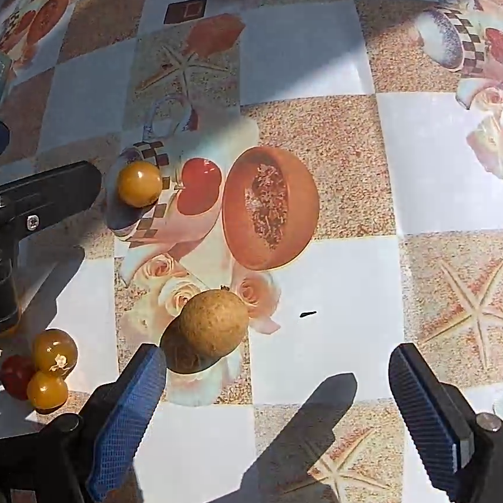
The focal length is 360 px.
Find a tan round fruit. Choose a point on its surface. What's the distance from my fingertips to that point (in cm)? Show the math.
Where the fingertips would meet: at (278, 355), depth ≈ 12.9 cm
Tan round fruit: at (214, 317), depth ≈ 12.5 cm
Ahead = object depth − fingertip depth = 12.5 − 12.9 = -0.4 cm
Right of the fingertips ≈ -2.3 cm
Down from the fingertips ≈ -1.5 cm
Distance = √(ahead² + right² + down²) = √((-0.4)² + (-2.3)² + (-1.5)²) = 2.8 cm
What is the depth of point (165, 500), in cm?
14.0
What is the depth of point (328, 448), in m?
0.134
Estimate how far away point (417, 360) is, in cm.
9.8
